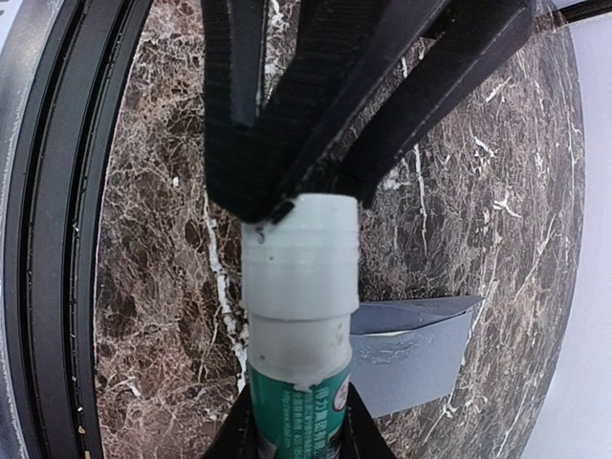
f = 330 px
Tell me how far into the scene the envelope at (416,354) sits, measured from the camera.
Around 10.2 inches.
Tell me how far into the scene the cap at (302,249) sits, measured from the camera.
Around 2.2 inches.
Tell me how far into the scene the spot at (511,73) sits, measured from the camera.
Around 12.4 inches.
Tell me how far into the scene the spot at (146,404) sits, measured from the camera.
Around 6.9 inches.
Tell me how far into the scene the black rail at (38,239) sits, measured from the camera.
Around 5.7 inches.
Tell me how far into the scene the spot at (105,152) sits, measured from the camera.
Around 6.2 inches.
